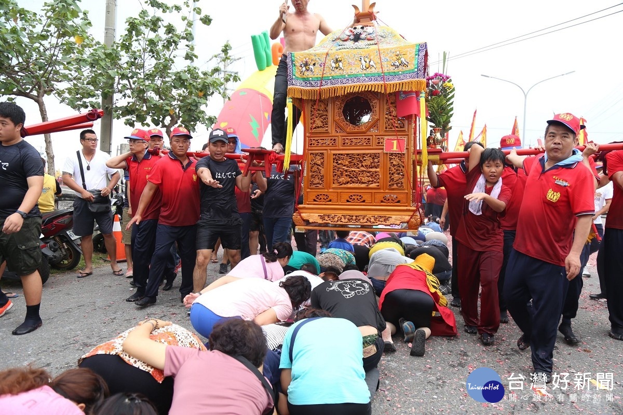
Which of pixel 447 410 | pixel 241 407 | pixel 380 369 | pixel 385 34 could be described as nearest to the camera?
pixel 241 407

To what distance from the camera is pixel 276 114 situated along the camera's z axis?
17.4 ft

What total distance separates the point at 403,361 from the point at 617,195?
2847 mm

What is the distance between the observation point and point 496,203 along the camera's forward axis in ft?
12.6

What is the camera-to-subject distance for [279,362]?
9.04 ft

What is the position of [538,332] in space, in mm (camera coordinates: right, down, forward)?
(1770, 977, 3273)

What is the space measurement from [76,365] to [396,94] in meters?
3.75

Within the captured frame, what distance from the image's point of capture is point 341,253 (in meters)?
5.47

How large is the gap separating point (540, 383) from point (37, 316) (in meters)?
4.42

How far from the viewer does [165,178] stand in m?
4.92

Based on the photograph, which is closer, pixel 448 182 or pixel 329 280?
pixel 329 280

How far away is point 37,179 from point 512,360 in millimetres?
4530

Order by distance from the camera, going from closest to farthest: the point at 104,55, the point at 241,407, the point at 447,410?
the point at 241,407 → the point at 447,410 → the point at 104,55

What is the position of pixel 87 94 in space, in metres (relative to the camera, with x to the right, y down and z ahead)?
(-4.08, -2.07, 7.66)

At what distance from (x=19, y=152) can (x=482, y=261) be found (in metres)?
4.46

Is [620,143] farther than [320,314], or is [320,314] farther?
[620,143]

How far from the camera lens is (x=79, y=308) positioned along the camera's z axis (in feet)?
15.4

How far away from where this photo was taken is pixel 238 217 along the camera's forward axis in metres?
5.05

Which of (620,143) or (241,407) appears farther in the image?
(620,143)

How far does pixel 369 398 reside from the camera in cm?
232

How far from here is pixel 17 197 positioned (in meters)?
3.88

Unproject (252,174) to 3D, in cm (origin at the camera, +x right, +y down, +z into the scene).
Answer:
(-70, -40, 501)

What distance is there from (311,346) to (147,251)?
11.0ft
